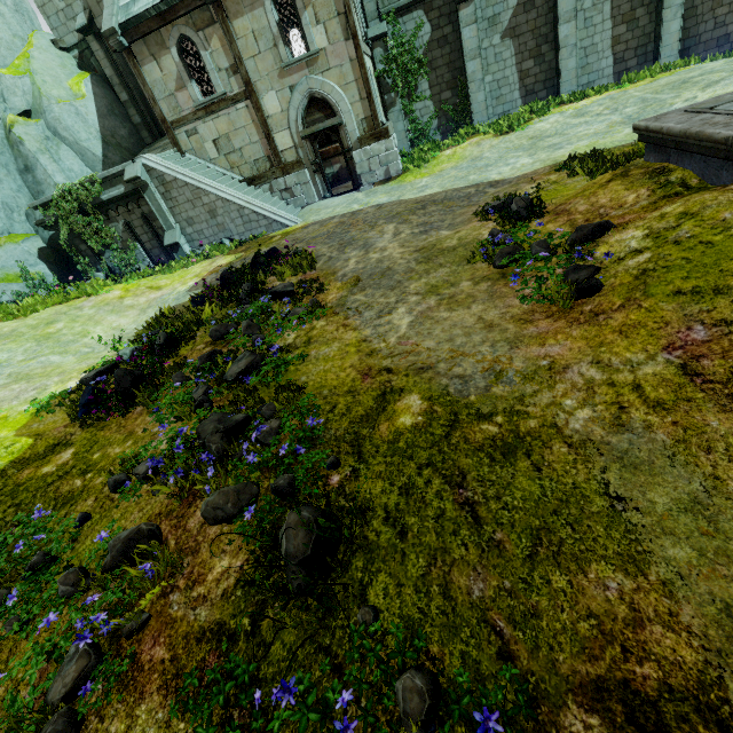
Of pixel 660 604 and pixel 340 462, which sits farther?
pixel 340 462

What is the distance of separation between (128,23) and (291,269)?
41.1 feet

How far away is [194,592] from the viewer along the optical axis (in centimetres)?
295

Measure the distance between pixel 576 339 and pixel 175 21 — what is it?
17550 mm

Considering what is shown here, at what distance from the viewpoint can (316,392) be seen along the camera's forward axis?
468 cm

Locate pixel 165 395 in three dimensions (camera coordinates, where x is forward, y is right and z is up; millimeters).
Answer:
(5805, -3184, -463)

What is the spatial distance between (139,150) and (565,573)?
960 inches

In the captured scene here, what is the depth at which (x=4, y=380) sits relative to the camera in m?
8.09

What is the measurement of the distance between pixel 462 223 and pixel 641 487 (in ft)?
24.1

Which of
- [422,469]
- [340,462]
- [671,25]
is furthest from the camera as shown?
[671,25]

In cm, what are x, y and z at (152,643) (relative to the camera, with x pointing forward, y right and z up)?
(272, -159, -205)

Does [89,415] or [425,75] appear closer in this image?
[89,415]

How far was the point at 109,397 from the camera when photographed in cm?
578

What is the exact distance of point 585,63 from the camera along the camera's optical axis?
618 inches

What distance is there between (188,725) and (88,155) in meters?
22.3

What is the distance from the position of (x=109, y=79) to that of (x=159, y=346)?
64.2 ft

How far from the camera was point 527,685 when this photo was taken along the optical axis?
6.19ft

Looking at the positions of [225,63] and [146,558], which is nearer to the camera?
[146,558]

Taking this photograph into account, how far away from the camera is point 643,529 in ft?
7.64

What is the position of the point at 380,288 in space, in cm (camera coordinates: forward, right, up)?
(672, 26, 144)

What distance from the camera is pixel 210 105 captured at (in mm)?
14391

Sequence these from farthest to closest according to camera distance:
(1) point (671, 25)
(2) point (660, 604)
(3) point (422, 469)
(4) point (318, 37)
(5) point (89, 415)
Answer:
(1) point (671, 25), (4) point (318, 37), (5) point (89, 415), (3) point (422, 469), (2) point (660, 604)

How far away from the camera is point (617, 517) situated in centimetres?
243
